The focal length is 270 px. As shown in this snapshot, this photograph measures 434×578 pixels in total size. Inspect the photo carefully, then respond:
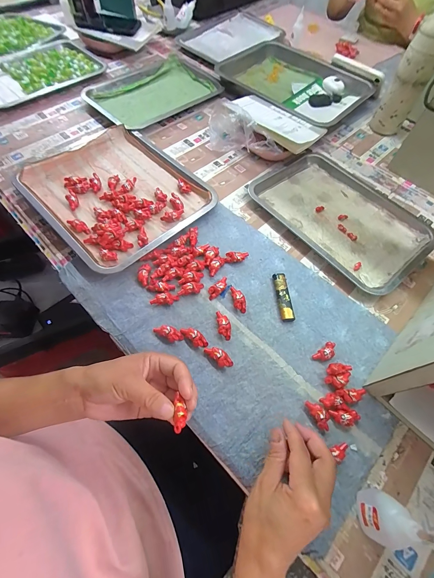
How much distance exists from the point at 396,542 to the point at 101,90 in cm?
97.1

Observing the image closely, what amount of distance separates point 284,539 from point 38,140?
79.0 cm

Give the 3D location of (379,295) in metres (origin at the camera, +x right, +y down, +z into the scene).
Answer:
(0.253, 0.009, 0.423)

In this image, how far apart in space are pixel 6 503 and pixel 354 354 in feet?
1.356

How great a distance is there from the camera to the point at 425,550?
11.48 inches

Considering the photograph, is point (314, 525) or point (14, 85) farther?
point (14, 85)

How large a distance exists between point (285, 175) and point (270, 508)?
0.547 metres

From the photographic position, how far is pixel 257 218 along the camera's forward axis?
1.677 ft

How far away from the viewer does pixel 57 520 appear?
244mm

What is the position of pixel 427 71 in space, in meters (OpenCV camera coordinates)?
(0.414, -0.428, 0.536)

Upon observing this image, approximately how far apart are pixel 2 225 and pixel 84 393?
1.522 m

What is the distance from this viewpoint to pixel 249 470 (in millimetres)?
319

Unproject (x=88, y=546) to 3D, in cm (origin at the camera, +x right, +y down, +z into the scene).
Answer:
(-12.5, 25.0, 26.3)

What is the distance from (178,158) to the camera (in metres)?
0.582

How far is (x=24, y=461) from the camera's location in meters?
0.249

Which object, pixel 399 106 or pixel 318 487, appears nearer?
pixel 318 487

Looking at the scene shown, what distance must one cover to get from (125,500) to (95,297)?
0.900 ft

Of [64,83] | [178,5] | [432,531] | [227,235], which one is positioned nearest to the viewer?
[432,531]

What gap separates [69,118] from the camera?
0.651 m

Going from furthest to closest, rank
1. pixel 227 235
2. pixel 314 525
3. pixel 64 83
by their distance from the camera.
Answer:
pixel 64 83, pixel 227 235, pixel 314 525

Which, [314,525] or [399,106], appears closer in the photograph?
[314,525]

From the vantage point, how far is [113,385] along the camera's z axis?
0.274 metres

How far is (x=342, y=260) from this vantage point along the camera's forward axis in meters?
0.471
